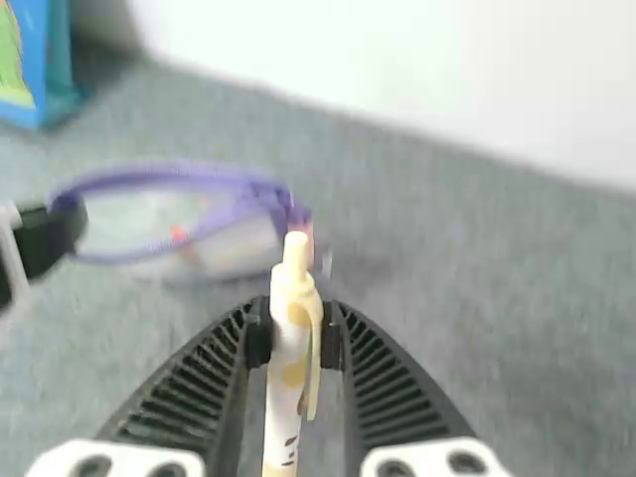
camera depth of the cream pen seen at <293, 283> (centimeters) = 11.6
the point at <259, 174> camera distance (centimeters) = 51.0
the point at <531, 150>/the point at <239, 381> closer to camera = point at <239, 381>
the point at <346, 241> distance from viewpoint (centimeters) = 45.3
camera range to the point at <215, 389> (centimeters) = 9.2
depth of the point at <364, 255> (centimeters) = 44.3
